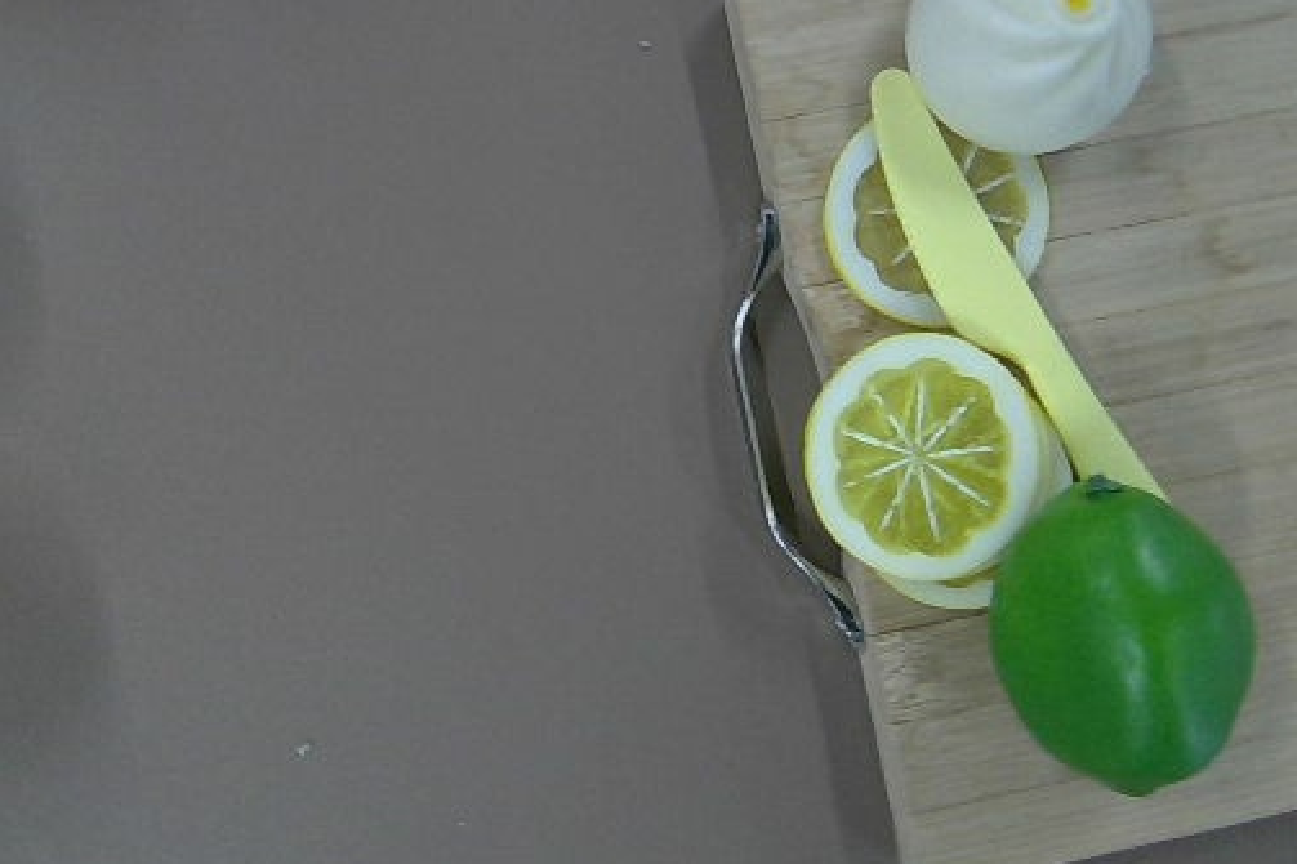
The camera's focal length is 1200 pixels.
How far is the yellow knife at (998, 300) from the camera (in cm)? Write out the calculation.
Real size: about 2.3 cm
Edges: (953, 328), (1028, 283)
Size in the image = sqrt((1028 - 953)^2 + (328 - 283)^2) = 87 px
Depth = focal length * real size / size in the image = 1200 * 2.3 / 87 = 31.7 cm
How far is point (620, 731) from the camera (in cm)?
31.4
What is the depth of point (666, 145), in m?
0.331
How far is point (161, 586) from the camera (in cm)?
31.5
